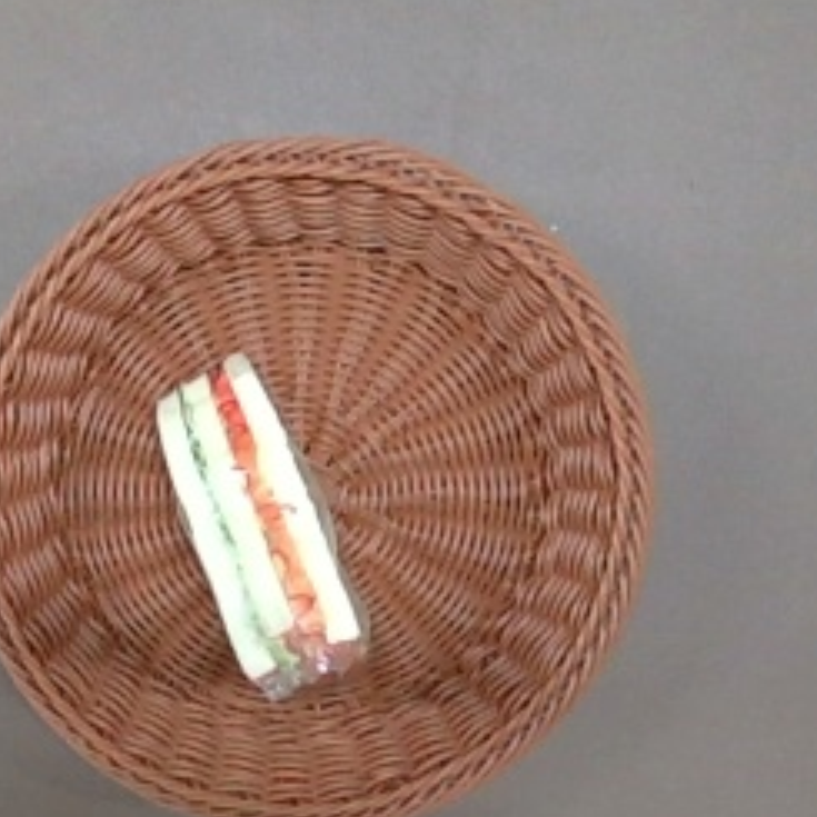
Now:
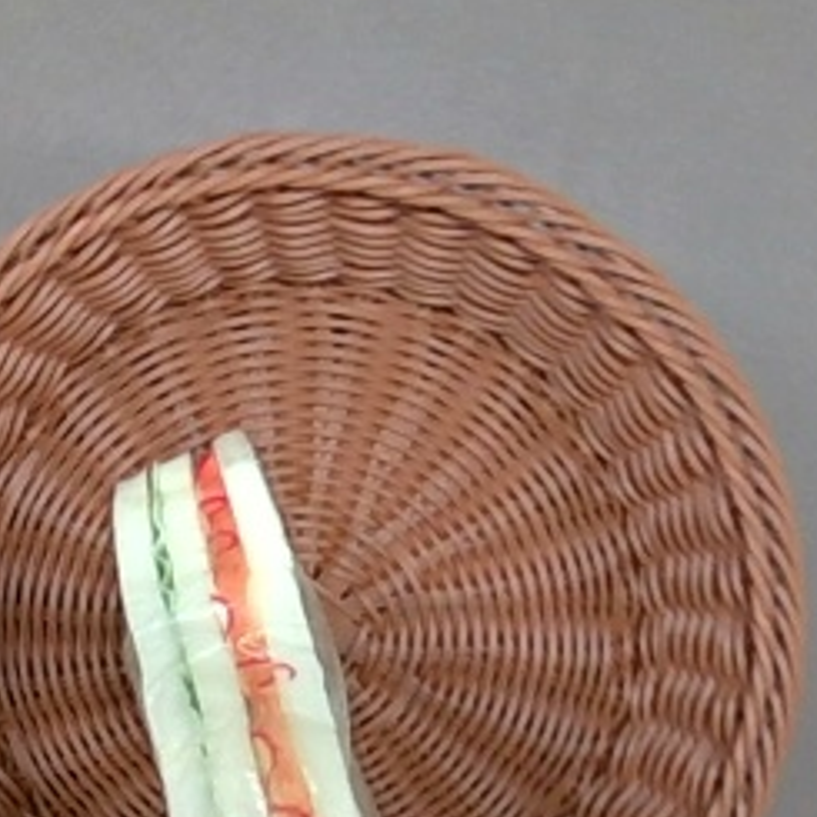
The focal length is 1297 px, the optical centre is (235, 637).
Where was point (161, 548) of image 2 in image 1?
[194, 440]
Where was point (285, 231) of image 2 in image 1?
[257, 208]
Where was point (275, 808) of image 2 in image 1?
[291, 597]
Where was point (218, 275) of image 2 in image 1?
[213, 244]
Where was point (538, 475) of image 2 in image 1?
[457, 361]
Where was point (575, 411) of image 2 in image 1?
[479, 313]
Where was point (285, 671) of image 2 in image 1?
[288, 509]
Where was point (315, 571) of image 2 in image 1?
[305, 448]
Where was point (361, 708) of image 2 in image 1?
[349, 545]
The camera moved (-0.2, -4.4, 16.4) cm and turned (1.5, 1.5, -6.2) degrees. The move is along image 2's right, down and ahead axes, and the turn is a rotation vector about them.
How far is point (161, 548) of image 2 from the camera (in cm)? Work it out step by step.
Same point in image 1: (194, 440)
Lens distortion: small
Corrected for the turn = (194, 440) rotated by (-1.5, -1.5, 6.2) degrees = (180, 469)
Parallax in y = 469 - 548 = -79 px
Pixels from centre = 469 - 637 = -168 px
Depth = (focal length * move down - pixels from centre * move ahead) / parallax = (1297 * (-4.4) - (-168) * 16.4) / (-79) = (-5706.8 - (-2755.2)) / (-79) = -2951.6 / (-79) = 37.4 cm
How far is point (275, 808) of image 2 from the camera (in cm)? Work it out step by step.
Same point in image 1: (291, 597)
Lens distortion: small
Corrected for the turn = (291, 597) rotated by (-1.5, -1.5, 6.2) degrees = (259, 635)
Parallax in y = 635 - 808 = -173 px
Pixels from centre = 635 - 637 = -2 px
Depth = (focal length * move down - pixels from centre * move ahead) / parallax = (1297 * (-4.4) - (-2) * 16.4) / (-173) = (-5706.8 - (-32.8)) / (-173) = -5674 / (-173) = 32.8 cm
